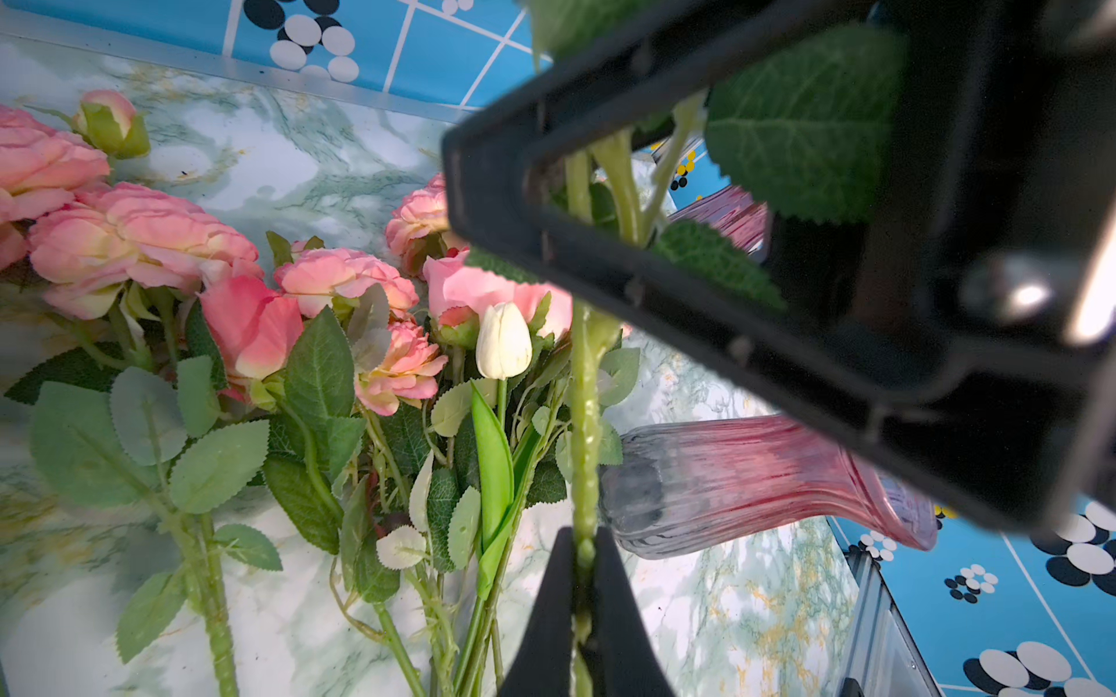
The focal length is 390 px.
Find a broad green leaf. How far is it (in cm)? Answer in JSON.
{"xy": [215, 468], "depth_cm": 17.9}
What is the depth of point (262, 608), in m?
0.197
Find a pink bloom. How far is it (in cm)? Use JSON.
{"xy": [327, 274], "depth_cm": 21.8}
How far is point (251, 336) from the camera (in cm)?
18.8
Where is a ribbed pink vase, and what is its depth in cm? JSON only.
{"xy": [711, 482], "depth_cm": 27.2}
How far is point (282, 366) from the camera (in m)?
0.199
